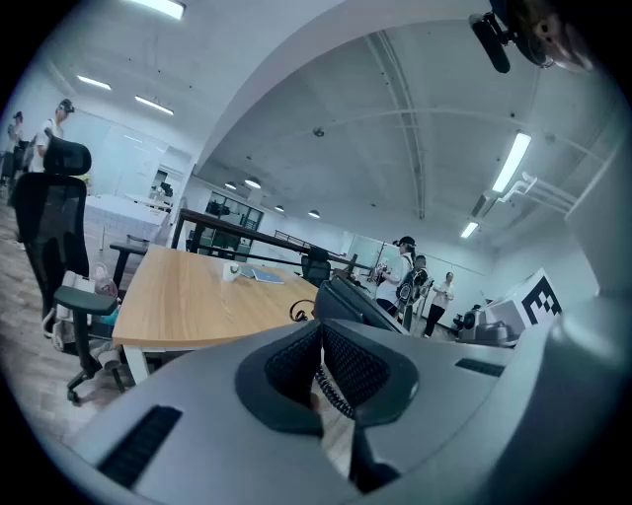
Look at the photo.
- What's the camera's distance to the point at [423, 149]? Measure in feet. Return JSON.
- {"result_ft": 6.6}
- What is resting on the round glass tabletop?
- The tabletop isn't round glass; it's wood-coloured with straight edges.
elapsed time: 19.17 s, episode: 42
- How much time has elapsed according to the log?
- The elapsed time is 19.17 s.
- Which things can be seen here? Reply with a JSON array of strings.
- ["gripper", "desk", "office chair", "white cup", "people", "ceiling lights", "black and white square marker"]
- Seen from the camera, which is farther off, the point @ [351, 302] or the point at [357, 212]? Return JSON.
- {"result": "point at [357, 212]"}
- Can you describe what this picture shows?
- A fisheye view of a bright office, with a grey gripper in the foreground, a wood-topped desk, a black office chair and several people standing in the background.
